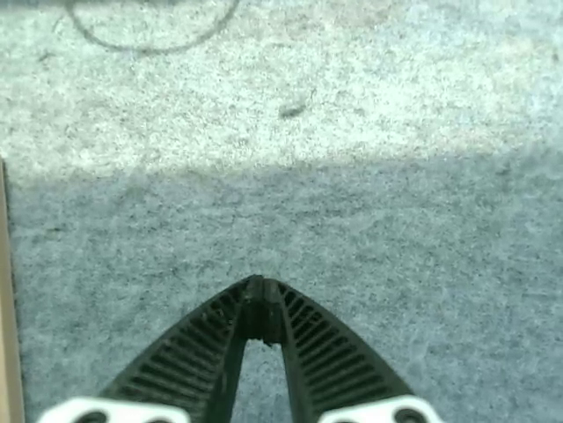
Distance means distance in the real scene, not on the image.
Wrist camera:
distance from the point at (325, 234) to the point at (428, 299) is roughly 51 millimeters
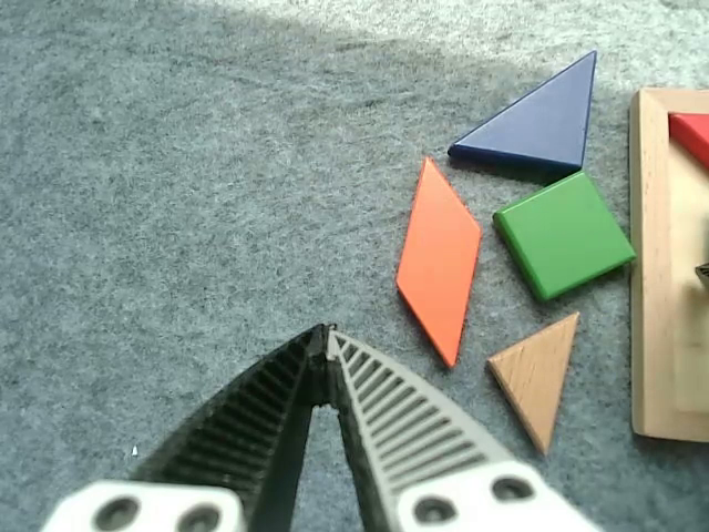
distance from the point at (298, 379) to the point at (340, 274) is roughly 76 millimeters
